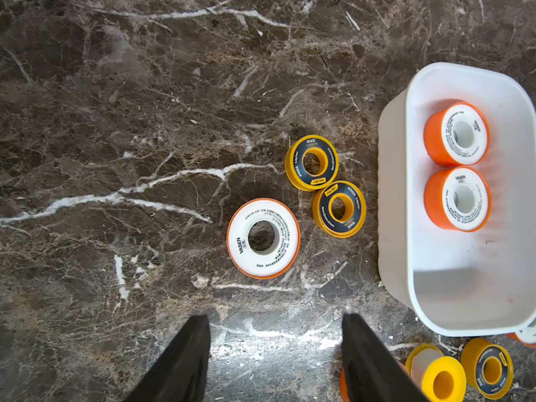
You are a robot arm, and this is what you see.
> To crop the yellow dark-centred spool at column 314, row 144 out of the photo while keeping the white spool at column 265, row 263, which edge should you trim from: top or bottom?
top
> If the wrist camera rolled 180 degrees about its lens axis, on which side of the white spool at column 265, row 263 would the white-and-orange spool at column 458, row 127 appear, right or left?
left
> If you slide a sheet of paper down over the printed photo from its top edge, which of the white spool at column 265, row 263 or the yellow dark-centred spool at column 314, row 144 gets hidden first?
the yellow dark-centred spool
